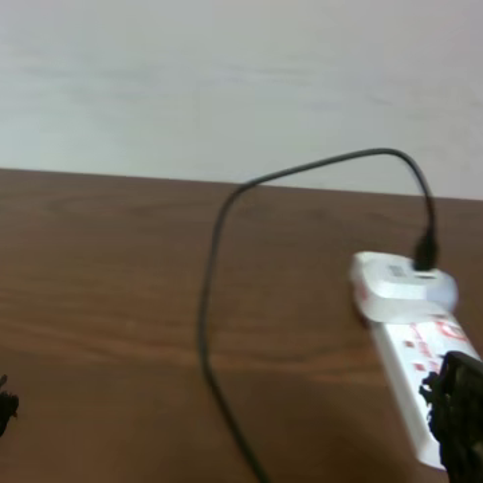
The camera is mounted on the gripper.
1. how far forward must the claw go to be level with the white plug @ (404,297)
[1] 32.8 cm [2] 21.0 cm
[2]
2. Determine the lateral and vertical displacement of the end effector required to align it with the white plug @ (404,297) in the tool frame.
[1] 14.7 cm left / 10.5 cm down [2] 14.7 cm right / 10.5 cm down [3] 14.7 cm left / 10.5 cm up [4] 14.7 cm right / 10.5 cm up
[2]
